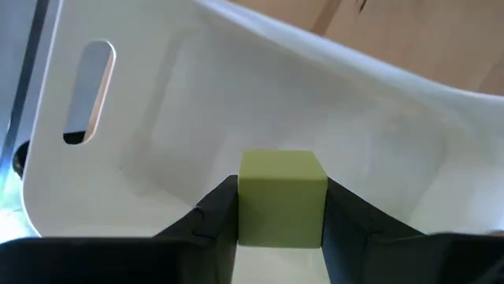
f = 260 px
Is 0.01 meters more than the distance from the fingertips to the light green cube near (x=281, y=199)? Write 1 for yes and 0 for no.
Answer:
0
